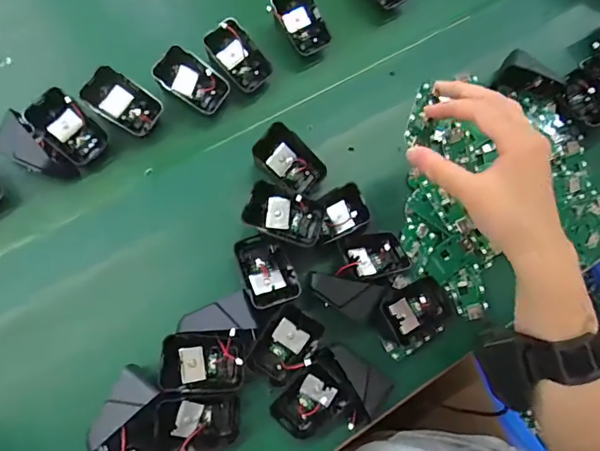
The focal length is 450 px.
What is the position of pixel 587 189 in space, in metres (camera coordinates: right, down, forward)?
(0.300, -0.037, 0.470)

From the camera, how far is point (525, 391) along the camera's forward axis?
0.355 meters

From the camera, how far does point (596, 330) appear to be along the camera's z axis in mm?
337

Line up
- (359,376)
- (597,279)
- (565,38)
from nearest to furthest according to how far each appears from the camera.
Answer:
(359,376), (565,38), (597,279)

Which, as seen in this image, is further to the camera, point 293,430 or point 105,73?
point 105,73

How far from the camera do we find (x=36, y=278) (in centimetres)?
45.4

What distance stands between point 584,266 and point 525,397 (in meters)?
0.185

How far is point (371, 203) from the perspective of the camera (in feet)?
1.465

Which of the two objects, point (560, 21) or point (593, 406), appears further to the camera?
point (560, 21)

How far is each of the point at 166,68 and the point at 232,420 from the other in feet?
1.079

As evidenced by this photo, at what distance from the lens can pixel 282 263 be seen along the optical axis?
41.7cm

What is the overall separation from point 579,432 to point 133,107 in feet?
1.619

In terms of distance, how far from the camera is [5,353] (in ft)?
1.440

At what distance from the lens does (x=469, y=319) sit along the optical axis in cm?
43.2

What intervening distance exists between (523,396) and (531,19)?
43.8 cm

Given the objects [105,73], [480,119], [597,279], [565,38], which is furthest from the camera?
[597,279]

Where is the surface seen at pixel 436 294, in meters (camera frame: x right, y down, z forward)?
(0.127, 0.064, 0.418)

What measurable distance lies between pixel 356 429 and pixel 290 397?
61mm

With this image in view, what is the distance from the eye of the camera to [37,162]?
1.304 feet

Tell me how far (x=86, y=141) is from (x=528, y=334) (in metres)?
0.431

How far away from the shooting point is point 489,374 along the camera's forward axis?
372mm

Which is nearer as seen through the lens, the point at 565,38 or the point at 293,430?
the point at 293,430

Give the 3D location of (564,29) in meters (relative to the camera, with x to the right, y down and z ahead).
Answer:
(0.309, -0.228, 0.524)
